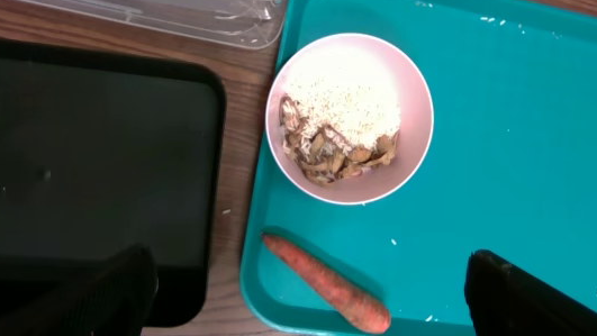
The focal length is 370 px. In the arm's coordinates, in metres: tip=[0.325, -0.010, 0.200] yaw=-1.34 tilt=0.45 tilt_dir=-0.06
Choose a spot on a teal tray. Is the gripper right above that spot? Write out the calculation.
Teal tray: pixel (548, 76)
Spot straight below the gripper: (277, 169)
Offset right in the image ≈ 0.241 m
Offset up in the image ≈ 0.081 m
Image right, in the arm's axes = (cos(yaw), sin(yaw)) = (cos(-1.34), sin(-1.34)) = (0.229, -0.973)
Image up, in the arm's axes = (-sin(yaw), cos(yaw)) = (0.973, 0.229)
Move = offset right × image right + offset up × image up = 0.241 × (0.229, -0.973) + 0.081 × (0.973, 0.229) = (0.134, -0.216) m
Target = tip + move = (0.325, -0.010) + (0.134, -0.216) = (0.459, -0.226) m
Length of the move = √(0.134² + (-0.216)²) = 0.254 m
Lined up (within 0.02 m)? 0.254 ≥ 0.02, so no
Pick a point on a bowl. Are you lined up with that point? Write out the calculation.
Bowl: pixel (364, 189)
Spot straight below the gripper: (277, 169)
Offset right in the image ≈ 0.063 m
Offset up in the image ≈ -0.012 m
Image right, in the arm's axes = (cos(yaw), sin(yaw)) = (cos(-1.34), sin(-1.34)) = (0.229, -0.973)
Image up, in the arm's axes = (-sin(yaw), cos(yaw)) = (0.973, 0.229)
Move = offset right × image right + offset up × image up = 0.063 × (0.229, -0.973) + (-0.012) × (0.973, 0.229) = (0.003, -0.064) m
Target = tip + move = (0.325, -0.010) + (0.003, -0.064) = (0.328, -0.074) m
Length of the move = √(0.003² + (-0.064)²) = 0.064 m
Lined up (within 0.02 m)? 0.064 ≥ 0.02, so no
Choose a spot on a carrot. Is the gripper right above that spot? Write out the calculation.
Carrot: pixel (358, 306)
Spot straight below the gripper: (277, 169)
Offset right in the image ≈ 0.062 m
Offset up in the image ≈ -0.106 m
Image right, in the arm's axes = (cos(yaw), sin(yaw)) = (cos(-1.34), sin(-1.34)) = (0.229, -0.973)
Image up, in the arm's axes = (-sin(yaw), cos(yaw)) = (0.973, 0.229)
Move = offset right × image right + offset up × image up = 0.062 × (0.229, -0.973) + (-0.106) × (0.973, 0.229) = (-0.089, -0.085) m
Target = tip + move = (0.325, -0.010) + (-0.089, -0.085) = (0.236, -0.095) m
Length of the move = √((-0.089)² + (-0.085)²) = 0.123 m
Lined up (within 0.02 m)? 0.123 ≥ 0.02, so no
